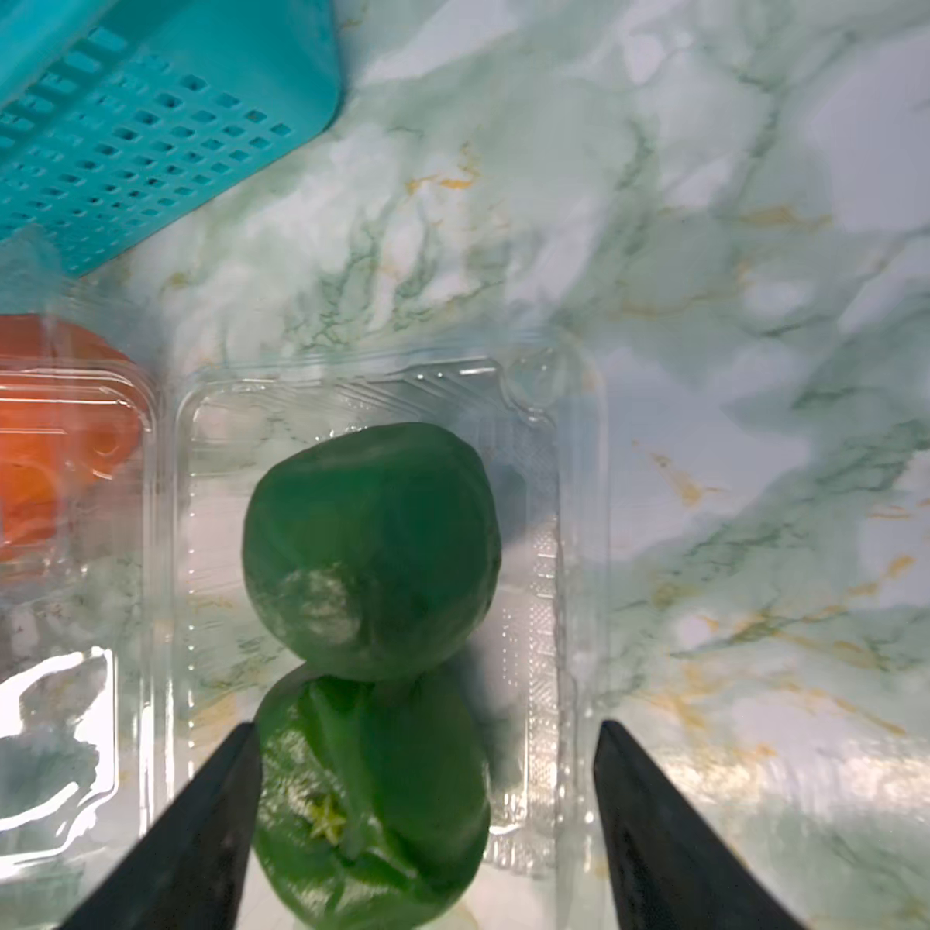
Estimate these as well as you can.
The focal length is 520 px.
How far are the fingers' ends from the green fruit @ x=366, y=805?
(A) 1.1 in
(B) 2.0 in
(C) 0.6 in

B

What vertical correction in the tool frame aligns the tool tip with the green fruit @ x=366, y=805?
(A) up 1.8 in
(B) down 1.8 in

B

